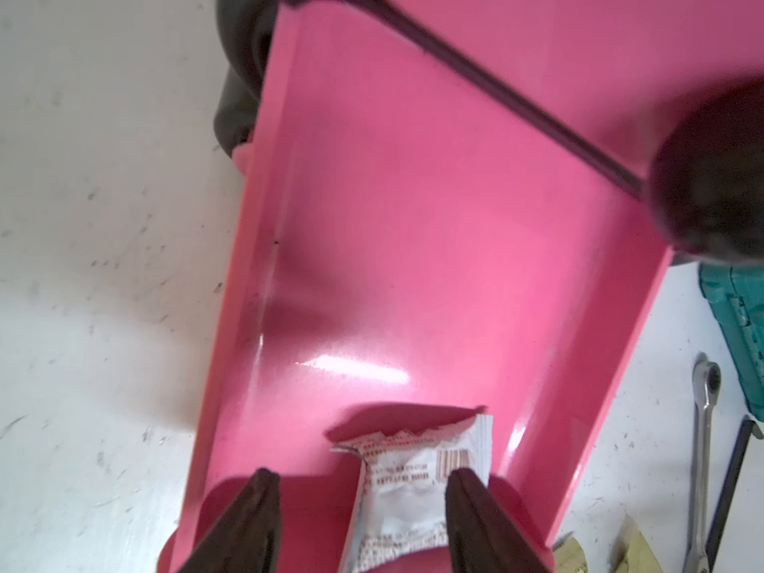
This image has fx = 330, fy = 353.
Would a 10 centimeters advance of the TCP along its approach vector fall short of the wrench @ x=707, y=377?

Yep.

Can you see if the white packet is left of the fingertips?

Nope.

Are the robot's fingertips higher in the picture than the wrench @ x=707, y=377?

Nope.

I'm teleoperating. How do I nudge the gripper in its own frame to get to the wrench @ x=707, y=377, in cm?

36.4 to the right, 14.4 down, 21.7 forward

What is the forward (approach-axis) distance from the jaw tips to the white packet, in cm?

1.5

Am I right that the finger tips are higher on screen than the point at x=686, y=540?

Yep.

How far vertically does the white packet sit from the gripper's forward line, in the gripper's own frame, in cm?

4.0 down

